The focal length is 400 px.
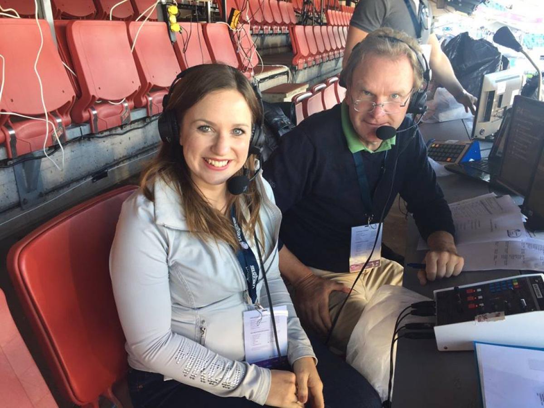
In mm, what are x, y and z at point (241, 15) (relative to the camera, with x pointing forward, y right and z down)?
(5691, -431, -2693)

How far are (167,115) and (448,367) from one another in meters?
0.80

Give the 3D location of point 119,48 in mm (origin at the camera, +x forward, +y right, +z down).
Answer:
(2605, -1001, -1019)

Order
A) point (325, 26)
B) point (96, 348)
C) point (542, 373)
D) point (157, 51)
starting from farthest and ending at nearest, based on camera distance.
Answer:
point (325, 26)
point (157, 51)
point (96, 348)
point (542, 373)

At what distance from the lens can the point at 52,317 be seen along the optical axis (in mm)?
800

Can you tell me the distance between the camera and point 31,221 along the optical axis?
203 centimetres

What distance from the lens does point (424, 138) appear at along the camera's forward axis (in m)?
2.40

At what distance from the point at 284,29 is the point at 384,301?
8152 millimetres

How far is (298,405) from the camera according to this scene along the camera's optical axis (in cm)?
94

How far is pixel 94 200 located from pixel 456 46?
12.5 ft

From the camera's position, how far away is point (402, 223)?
284cm

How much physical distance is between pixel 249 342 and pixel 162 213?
402mm

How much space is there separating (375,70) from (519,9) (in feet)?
38.0

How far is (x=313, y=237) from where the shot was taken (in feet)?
4.81

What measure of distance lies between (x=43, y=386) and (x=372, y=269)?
1.14 metres

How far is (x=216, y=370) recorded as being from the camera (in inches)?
35.4

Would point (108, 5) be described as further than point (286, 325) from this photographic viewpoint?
Yes

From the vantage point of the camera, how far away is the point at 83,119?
231 centimetres

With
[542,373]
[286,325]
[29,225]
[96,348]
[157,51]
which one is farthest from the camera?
[157,51]

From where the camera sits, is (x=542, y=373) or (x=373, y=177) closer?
(x=542, y=373)

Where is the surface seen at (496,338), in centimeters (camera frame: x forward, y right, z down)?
(72, 41, 24)

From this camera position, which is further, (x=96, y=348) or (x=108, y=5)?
(x=108, y=5)

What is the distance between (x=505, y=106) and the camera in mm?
2359
